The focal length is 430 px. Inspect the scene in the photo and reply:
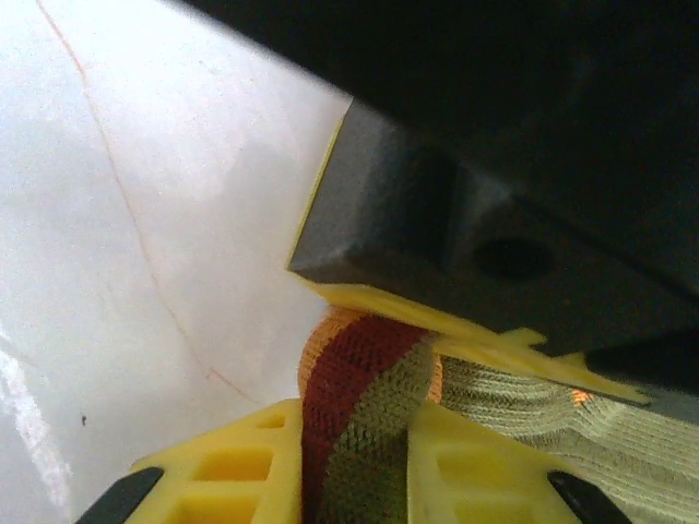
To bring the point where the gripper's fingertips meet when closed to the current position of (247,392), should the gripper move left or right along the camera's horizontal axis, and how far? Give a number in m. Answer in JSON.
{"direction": "left", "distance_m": 0.026}

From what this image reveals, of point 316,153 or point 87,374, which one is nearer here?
point 87,374

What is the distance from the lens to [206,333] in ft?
0.334

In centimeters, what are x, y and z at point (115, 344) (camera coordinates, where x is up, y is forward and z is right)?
(-1.8, 9.6, -5.2)

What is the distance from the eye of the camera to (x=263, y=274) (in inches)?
4.23

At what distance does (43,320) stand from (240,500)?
6.4cm

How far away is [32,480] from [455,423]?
8.8cm

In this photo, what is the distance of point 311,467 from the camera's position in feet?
0.218

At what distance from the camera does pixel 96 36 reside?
0.329 ft

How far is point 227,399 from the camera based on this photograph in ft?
0.335

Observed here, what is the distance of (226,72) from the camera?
10.9cm

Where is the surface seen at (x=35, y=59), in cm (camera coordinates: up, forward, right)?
(4.6, 9.6, -7.0)

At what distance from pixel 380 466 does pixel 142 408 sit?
5.9cm

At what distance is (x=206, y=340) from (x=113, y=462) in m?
0.032

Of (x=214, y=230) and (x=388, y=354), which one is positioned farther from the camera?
(x=214, y=230)

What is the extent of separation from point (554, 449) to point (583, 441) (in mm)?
12

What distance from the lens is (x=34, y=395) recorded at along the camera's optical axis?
9.0 cm

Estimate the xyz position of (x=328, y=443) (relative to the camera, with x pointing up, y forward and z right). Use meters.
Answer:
(-0.028, 0.067, -0.003)

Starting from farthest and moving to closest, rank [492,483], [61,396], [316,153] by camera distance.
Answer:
1. [316,153]
2. [61,396]
3. [492,483]

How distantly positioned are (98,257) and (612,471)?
0.155 metres

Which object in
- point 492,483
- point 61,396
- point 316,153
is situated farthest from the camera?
point 316,153

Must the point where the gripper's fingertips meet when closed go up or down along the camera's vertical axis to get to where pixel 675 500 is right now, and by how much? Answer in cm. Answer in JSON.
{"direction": "down", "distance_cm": 4.2}

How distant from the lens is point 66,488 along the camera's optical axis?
90mm

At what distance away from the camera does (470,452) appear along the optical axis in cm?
6.8

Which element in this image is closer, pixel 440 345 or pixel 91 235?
pixel 440 345

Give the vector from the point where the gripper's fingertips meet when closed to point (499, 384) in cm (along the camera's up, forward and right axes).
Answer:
(0.1, 1.9, 3.9)

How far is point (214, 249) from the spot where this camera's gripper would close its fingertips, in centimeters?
5.1
